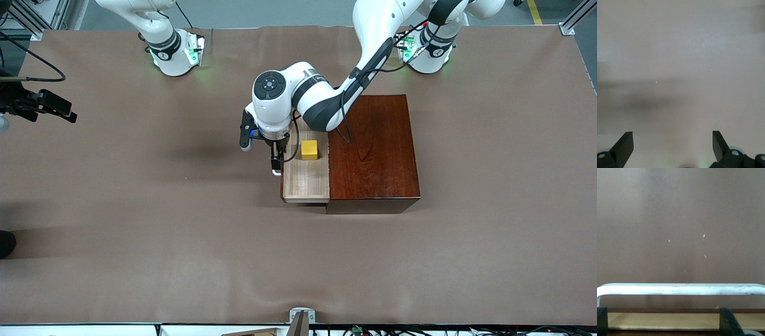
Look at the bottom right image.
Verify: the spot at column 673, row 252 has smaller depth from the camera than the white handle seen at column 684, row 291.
Nope.
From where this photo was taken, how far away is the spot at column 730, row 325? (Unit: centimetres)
The depth is 12.6 cm.
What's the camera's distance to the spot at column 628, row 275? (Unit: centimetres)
Looks like 30.9 cm.
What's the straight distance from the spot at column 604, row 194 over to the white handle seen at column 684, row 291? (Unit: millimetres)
Close to 213 mm.
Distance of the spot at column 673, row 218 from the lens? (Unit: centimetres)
It's 29.5 cm away.
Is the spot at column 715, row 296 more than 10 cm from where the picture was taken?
Yep.
